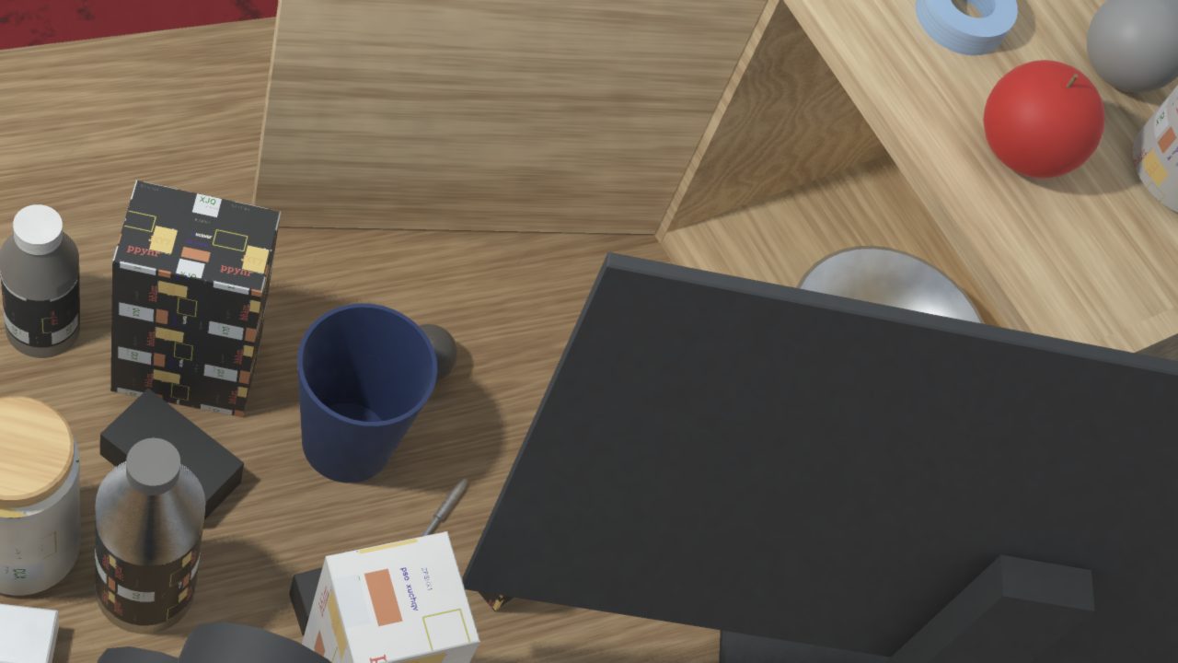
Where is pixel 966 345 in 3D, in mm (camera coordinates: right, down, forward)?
(174, 7, 833)

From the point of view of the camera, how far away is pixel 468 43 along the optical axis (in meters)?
1.180

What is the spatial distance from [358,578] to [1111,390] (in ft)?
1.384

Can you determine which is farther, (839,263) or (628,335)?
(839,263)

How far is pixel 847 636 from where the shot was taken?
1137 millimetres

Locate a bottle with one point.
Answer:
(40, 284)

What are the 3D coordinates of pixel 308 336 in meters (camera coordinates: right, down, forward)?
(-0.182, 0.003, 1.173)

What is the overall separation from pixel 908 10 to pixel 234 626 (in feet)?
1.951

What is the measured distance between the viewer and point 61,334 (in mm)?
1230

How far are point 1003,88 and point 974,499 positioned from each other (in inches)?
10.56

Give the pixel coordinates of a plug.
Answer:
(446,505)

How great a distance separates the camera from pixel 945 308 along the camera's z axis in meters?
1.396

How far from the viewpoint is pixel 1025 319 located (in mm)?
1062

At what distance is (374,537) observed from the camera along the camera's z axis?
123.8 centimetres

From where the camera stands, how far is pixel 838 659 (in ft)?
4.140

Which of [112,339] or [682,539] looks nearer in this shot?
[682,539]

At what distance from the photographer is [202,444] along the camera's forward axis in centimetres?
120.8

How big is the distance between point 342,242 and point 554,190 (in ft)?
0.536
